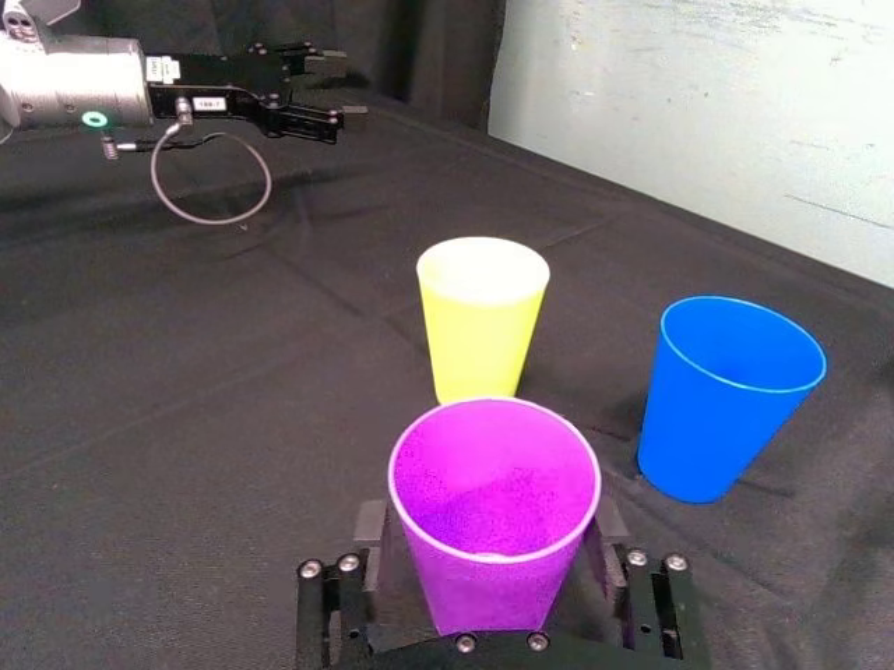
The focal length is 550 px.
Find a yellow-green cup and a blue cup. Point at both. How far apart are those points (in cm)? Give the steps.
Yellow-green cup: pixel (482, 285), depth ≈ 29.2 cm
Blue cup: pixel (736, 366), depth ≈ 26.0 cm
Gap across the image ≈ 12.6 cm
Depth gap = 29.2 - 26.0 = 3.2 cm
Total distance = √(gap across the image² + depth gap²) = √(12.6² + 3.2²) = 13.0 cm
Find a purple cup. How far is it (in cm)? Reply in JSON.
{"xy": [495, 480], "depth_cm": 19.3}
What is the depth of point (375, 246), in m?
0.454
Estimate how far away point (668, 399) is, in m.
0.230
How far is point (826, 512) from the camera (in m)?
0.255
